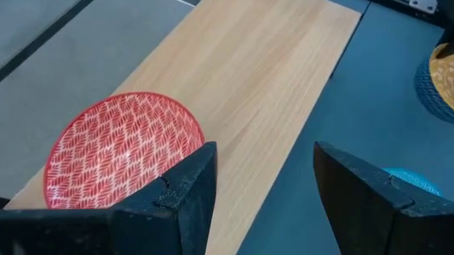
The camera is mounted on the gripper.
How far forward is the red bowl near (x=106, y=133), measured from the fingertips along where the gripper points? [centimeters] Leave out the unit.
11.1
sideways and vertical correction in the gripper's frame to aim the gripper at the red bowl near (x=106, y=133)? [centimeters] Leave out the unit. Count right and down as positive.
[-12.2, 4.5]
